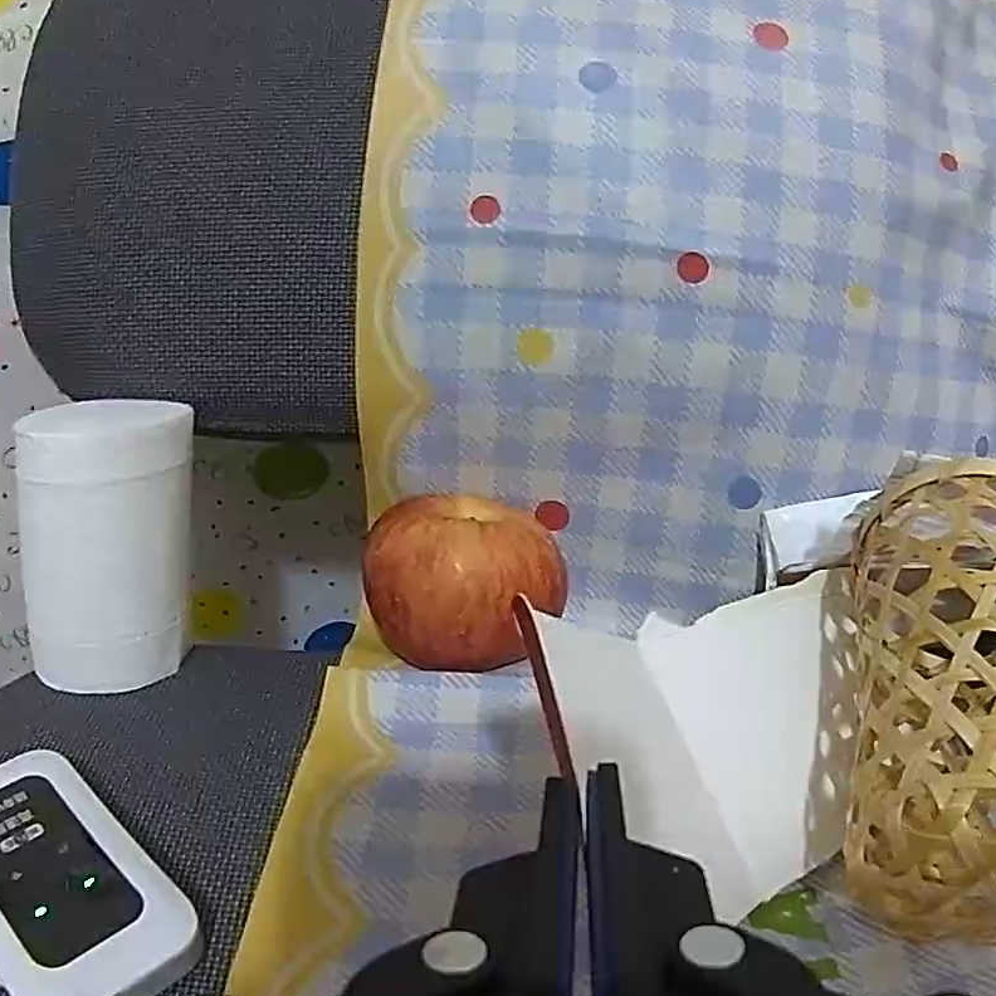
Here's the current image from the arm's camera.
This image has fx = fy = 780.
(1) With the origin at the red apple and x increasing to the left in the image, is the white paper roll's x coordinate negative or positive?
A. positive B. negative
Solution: A
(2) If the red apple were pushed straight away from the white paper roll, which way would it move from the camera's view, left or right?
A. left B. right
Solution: B
